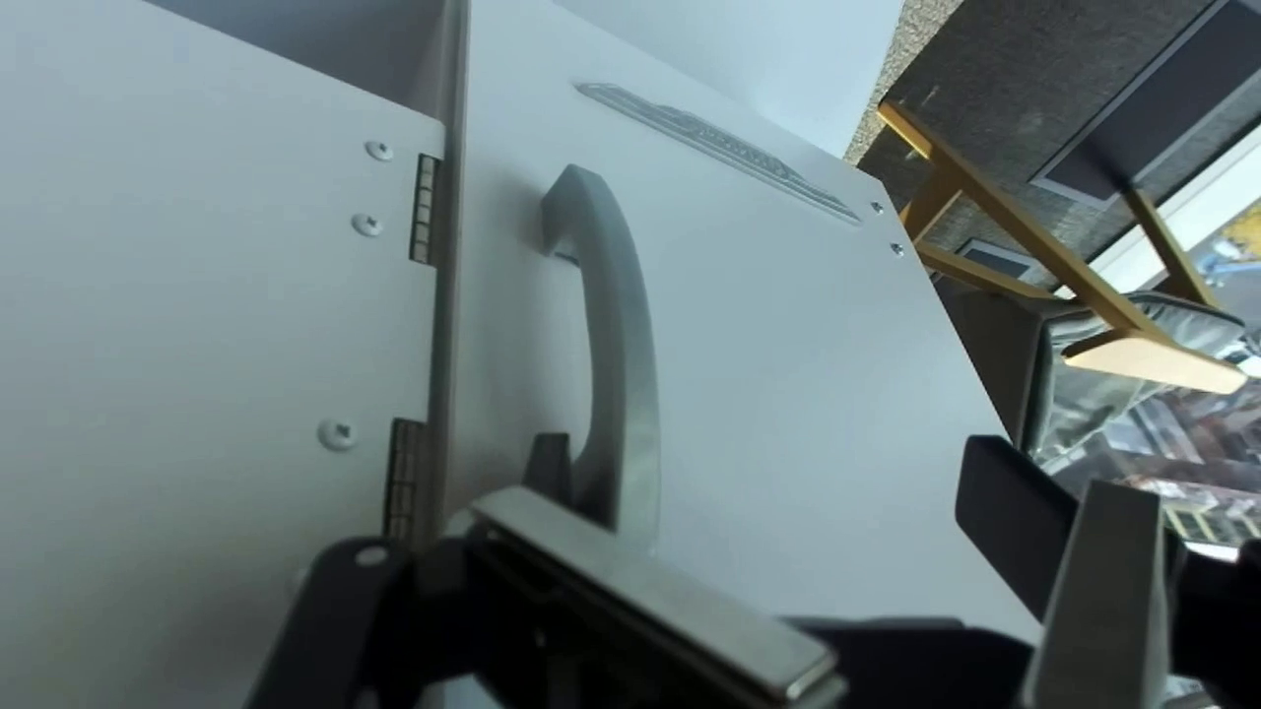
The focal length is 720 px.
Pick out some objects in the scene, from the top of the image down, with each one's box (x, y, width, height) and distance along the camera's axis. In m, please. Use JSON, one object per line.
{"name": "white metal cabinet", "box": [0, 0, 444, 708], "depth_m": 0.151}
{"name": "white metal cabinet", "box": [442, 0, 595, 638], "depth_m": 0.247}
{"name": "wooden armchair", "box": [878, 101, 369, 358], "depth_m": 1.075}

